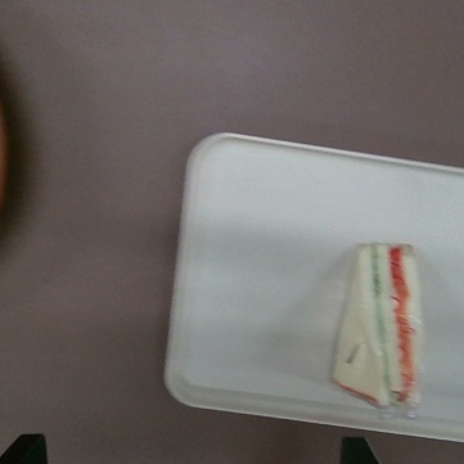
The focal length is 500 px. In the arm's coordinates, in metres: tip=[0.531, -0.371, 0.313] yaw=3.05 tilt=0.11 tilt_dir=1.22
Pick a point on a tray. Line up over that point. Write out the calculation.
Tray: at (244, 261)
Where the gripper would land: (228, 249)
Offset right in the image ~ 0.015 m
Offset up in the image ~ -0.012 m
Image right, in the arm's axes = (cos(yaw), sin(yaw)) = (cos(3.05), sin(3.05)) = (-0.996, 0.091)
Image up, in the arm's axes = (-sin(yaw), cos(yaw)) = (-0.091, -0.996)
Move = offset right * image right + offset up * image up = 0.015 * (-0.996, 0.091) + (-0.012) * (-0.091, -0.996) = (-0.014, 0.013) m
New position = tip + move = (0.531, -0.371) + (-0.014, 0.013) = (0.517, -0.358) m
Length of the move = sqrt((-0.014)**2 + 0.013**2) = 0.019 m
Lined up before moving (within 0.02 m)? 0.019 < 0.02, so yes
